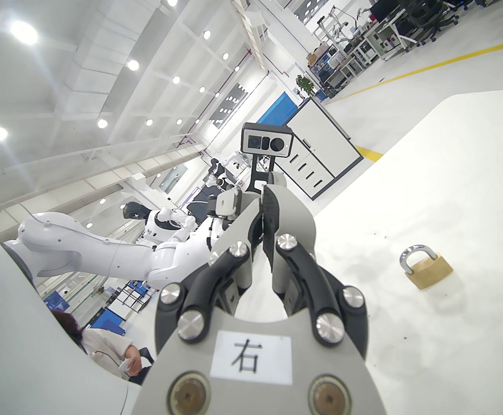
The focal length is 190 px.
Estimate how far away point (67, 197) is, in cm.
337.6
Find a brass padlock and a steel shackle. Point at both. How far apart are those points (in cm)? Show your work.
Brass padlock: at (434, 268), depth ≈ 20.6 cm
Steel shackle: at (414, 248), depth ≈ 21.3 cm
Gap across the image ≈ 2.9 cm
Depth gap = 21.3 - 20.6 = 0.7 cm
Straight-line distance = sqrt(gap across the image^2 + depth gap^2) = sqrt(2.9^2 + 0.7^2) = 3.0 cm
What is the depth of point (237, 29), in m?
4.842
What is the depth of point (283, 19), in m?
4.642
